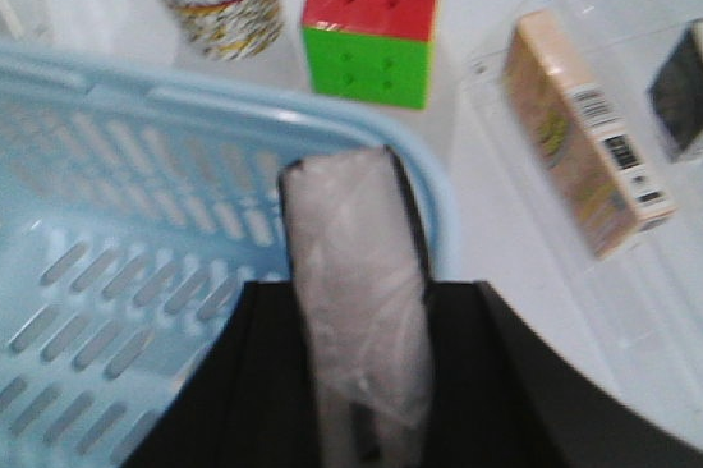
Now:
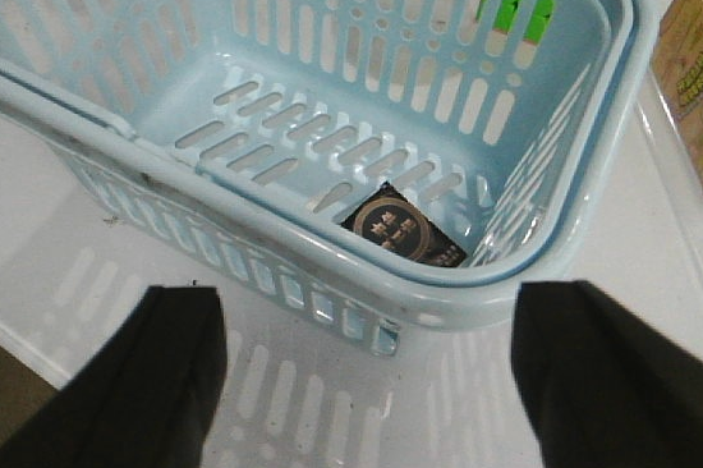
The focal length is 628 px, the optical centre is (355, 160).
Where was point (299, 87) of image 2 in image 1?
[135, 237]
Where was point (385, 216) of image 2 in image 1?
hidden
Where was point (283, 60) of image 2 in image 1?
[106, 215]
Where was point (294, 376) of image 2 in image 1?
out of view
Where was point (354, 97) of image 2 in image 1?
[196, 238]
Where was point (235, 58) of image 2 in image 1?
[52, 222]
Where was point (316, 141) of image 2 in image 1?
[166, 301]
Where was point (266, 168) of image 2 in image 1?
[118, 350]
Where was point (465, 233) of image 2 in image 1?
hidden
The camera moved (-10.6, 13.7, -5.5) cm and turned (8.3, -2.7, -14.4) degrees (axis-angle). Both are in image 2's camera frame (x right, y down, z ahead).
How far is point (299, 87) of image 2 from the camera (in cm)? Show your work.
Match in image 1: (135, 237)
Lens distortion: small
Without the rotation = (135, 237) rotated by (-8.3, 2.7, 14.4) degrees = (139, 274)
Parallax in y = 274 - 87 = 187 px
Pixels from centre = 274 - 160 = 114 px
Depth = (focal length * move down - pixels from centre * move ahead) / parallax = (628 * 13.7 - 114 * (-5.5)) / 187 = (8603.6 - (-627)) / 187 = 9230.6 / 187 = 49.4 cm
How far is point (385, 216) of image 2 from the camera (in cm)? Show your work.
Match in image 1: hidden, so can't triangulate
Estimated depth ≈ 40.5 cm
